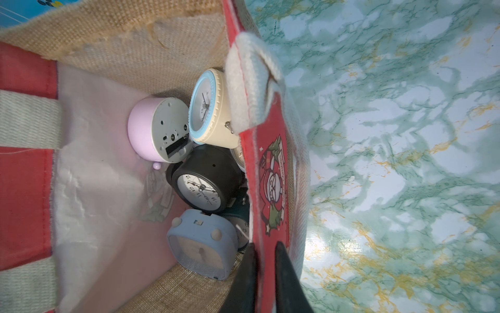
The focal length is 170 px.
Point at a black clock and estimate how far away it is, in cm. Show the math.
Position in the image: (205, 180)
Endpoints: (181, 198), (234, 160)
Span in pixels = sqrt((234 - 181)**2 + (198 - 160)**2) = 65 px
Actual span ~ 9.2 cm
Distance from the camera = focal length * actual span / span in pixels = 170 * 9.2 / 65 = 24.1 cm
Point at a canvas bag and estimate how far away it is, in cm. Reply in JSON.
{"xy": [132, 43], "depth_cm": 13.1}
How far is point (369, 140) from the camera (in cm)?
27.8
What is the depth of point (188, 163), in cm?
23.3
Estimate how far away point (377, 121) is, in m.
0.275
